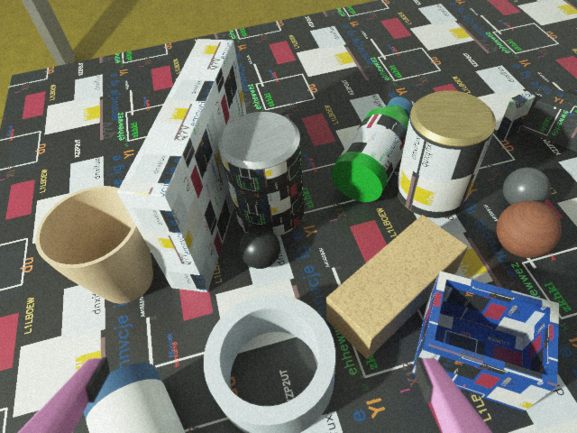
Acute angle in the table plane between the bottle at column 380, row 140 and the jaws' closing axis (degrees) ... 61°
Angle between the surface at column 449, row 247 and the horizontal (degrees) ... 0°
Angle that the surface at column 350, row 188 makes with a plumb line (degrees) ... 0°
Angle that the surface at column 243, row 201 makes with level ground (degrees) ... 90°
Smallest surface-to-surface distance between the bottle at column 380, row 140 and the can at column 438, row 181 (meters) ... 0.005 metres
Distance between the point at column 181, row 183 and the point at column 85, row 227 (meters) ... 0.135 metres
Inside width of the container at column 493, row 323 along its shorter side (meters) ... 0.053 metres
